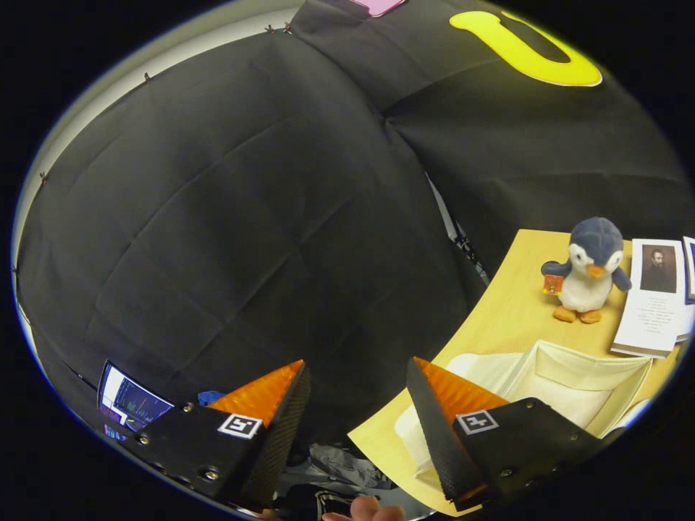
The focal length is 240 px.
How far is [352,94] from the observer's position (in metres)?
0.657

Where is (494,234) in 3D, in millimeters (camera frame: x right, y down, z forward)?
(571, -122, 795)

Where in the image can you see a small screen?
(129, 402)

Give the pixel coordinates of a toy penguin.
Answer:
(588, 268)

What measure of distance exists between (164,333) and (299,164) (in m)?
0.704

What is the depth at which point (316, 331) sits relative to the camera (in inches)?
29.21

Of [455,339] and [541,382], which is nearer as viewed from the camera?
[541,382]

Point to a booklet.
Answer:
(652,299)

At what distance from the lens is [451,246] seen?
0.956 meters

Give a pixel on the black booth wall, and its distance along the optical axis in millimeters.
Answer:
[235, 218], 586 millimeters

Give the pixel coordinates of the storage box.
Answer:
(576, 380)

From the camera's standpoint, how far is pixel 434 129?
0.646 m

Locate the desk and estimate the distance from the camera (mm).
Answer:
[510,310], 442 mm

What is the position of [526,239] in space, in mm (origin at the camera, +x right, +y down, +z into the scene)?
(537, -79, 567)

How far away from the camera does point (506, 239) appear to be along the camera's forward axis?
75.4cm

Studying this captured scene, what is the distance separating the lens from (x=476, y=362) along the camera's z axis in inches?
15.43

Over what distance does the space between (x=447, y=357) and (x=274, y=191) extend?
0.660 metres

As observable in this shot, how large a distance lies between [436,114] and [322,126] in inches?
14.56

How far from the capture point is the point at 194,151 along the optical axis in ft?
1.616

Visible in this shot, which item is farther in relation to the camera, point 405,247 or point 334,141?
point 405,247

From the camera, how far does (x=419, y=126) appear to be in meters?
0.682

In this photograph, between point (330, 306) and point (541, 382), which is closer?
point (541, 382)

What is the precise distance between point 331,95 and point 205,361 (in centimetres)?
107.9
